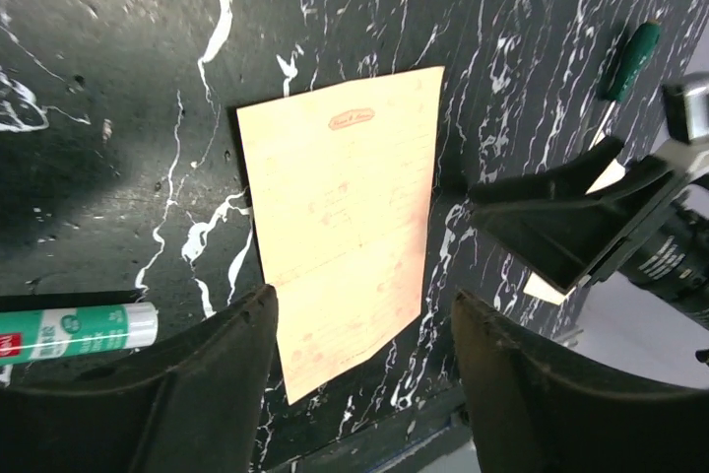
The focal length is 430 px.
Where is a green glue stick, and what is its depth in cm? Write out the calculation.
Location: (28, 335)
Endpoints: (56, 309), (59, 357)
Apparent size = √((59 - 56)² + (357 - 309)²) = 48 px
True size ≈ 1.9 cm
Distance from the camera = focal length × true size / apparent size = 430 × 1.9 / 48 = 17.0 cm
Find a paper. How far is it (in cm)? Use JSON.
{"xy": [338, 142], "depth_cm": 24.2}
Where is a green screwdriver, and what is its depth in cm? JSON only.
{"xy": [636, 53], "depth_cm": 46.0}
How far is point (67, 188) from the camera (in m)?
0.161
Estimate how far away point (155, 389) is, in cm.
6.5
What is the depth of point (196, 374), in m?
0.079
